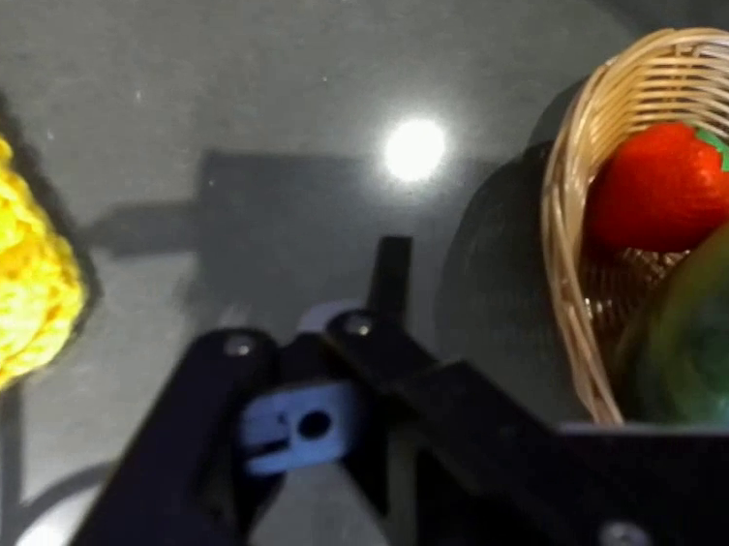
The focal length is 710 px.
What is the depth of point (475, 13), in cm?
28.2
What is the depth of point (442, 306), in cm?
24.3
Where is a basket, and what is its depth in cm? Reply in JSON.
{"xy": [697, 75], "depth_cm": 25.0}
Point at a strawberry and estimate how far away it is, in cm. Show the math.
Pixel: (663, 198)
Edge pixels: (661, 252), (666, 123)
Size in the image = √((666 − 661)² + (252 − 123)²) = 129 px
Real size ≈ 4.3 cm
Distance from the camera = focal length × real size / size in the image = 710 × 4.3 / 129 = 23.7 cm
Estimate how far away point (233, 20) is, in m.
0.248
